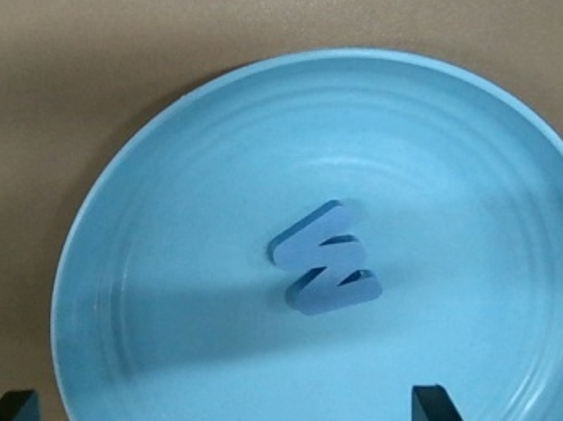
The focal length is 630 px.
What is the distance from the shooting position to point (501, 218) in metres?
0.233

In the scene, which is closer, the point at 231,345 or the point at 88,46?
the point at 88,46

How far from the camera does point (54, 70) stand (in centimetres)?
21.1

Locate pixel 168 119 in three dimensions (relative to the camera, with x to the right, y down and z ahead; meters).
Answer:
(-0.035, -0.028, 0.193)

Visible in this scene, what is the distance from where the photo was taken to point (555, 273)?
23.5 centimetres

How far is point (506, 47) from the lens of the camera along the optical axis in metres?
0.221

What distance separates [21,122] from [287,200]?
3.81 inches

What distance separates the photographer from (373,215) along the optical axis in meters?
0.230

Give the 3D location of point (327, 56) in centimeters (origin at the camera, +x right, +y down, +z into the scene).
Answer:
(1.4, -4.8, 19.2)

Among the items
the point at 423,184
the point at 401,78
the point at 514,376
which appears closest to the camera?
the point at 401,78

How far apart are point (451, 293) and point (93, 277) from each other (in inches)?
5.16

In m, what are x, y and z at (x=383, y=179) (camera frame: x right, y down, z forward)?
(0.036, -0.011, 0.226)

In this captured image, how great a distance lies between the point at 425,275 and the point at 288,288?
5.1cm

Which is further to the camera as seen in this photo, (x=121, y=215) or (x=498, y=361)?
(x=498, y=361)

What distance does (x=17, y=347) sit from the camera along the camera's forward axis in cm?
23.9

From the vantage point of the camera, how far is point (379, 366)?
0.248 m

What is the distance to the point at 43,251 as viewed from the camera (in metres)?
0.229

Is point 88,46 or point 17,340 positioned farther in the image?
point 17,340

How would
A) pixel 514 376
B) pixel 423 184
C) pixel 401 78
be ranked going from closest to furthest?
pixel 401 78 < pixel 423 184 < pixel 514 376

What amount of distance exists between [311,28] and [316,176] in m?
0.052

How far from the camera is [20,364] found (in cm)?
24.1

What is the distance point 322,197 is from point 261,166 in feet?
0.082

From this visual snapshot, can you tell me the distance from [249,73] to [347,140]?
0.047 metres
